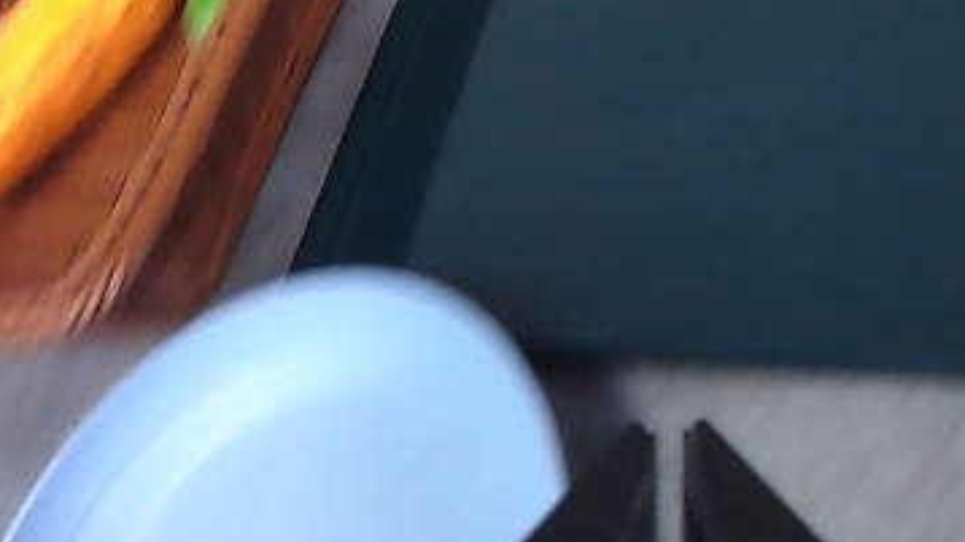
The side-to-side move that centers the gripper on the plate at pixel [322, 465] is 102 mm to the left.
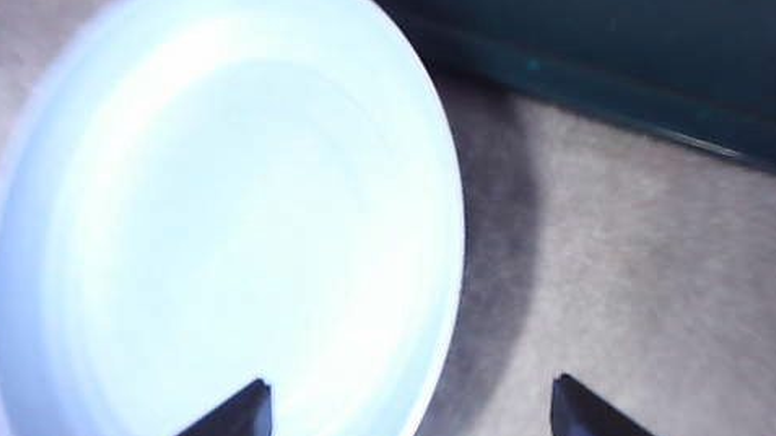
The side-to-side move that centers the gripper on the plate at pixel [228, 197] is 67 mm to the left.
